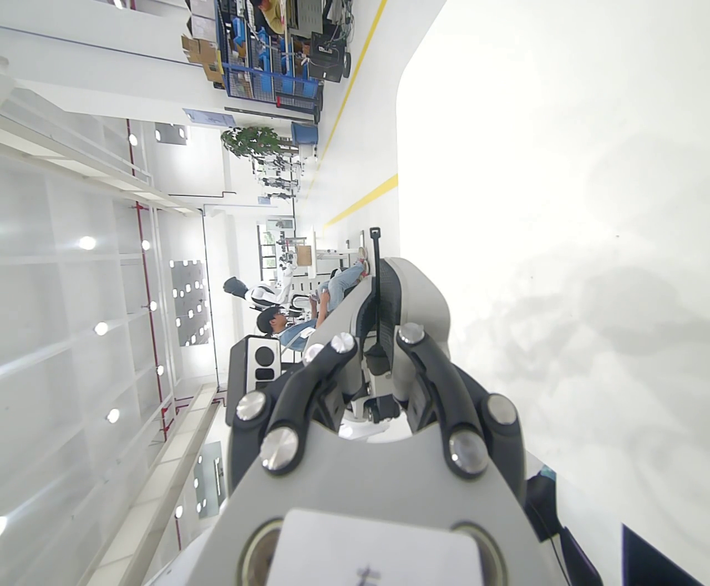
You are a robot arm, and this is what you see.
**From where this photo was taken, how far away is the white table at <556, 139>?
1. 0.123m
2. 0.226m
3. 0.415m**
2. 0.226m

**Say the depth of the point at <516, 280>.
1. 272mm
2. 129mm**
1. 272mm

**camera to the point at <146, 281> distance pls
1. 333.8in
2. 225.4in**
2. 225.4in

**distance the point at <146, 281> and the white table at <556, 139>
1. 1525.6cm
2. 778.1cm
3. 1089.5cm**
2. 778.1cm

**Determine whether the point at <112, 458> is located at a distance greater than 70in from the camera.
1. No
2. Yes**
2. Yes

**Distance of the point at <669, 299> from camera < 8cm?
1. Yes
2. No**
2. No

